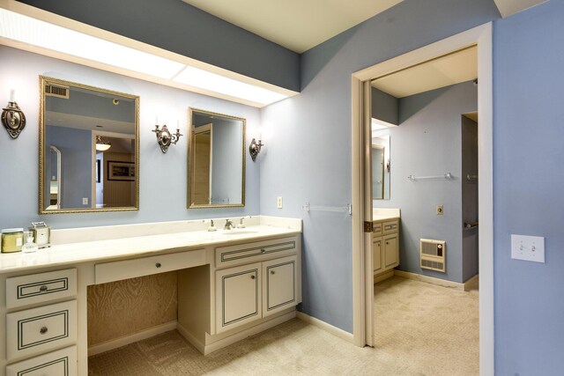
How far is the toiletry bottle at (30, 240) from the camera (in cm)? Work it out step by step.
Edges: (29, 230), (29, 252)
True size ~ 14.0 cm
Size in pixels = 252 - 230 = 22 px
Focal length ~ 280 px
Depth = focal length * true size / size in pixels = 280 * 14.0 / 22 = 178.2 cm
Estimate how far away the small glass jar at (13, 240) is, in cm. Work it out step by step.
Edges: (11, 228), (11, 252)
True size ~ 15.6 cm
Size in pixels = 252 - 228 = 24 px
Depth = focal length * true size / size in pixels = 280 * 15.6 / 24 = 182.0 cm
